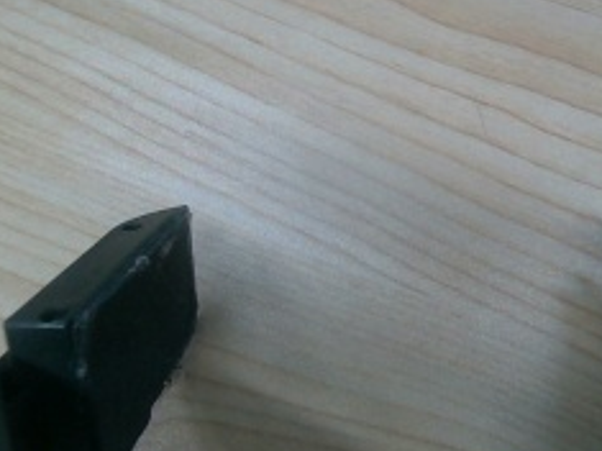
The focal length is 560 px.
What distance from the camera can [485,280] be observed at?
10.4 cm

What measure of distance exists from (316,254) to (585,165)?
0.061 m

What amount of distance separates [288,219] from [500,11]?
78mm

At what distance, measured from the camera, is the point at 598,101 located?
0.121m

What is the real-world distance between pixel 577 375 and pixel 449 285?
0.090 ft

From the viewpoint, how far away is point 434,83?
0.416ft

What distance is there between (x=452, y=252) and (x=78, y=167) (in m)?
0.080

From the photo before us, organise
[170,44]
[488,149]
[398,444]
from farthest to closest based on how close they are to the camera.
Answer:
[170,44] → [488,149] → [398,444]

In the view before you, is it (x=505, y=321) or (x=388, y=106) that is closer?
(x=505, y=321)

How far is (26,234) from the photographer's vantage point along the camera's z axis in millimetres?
117

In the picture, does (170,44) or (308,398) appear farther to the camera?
(170,44)

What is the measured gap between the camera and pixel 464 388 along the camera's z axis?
0.096 m

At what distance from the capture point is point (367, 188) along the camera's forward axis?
0.116 meters

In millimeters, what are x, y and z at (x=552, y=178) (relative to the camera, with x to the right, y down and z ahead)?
(53, -10, 113)

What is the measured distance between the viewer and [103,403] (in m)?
0.067

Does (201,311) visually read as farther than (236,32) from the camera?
No

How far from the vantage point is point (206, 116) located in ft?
0.417

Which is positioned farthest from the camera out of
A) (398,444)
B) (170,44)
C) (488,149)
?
(170,44)

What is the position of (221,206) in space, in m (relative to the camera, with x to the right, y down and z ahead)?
(-0.016, -0.004, 0.116)

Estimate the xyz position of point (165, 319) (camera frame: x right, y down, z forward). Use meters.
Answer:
(-0.019, 0.013, 0.082)

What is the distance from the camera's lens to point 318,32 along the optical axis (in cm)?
13.7

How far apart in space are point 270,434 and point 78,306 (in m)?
0.045
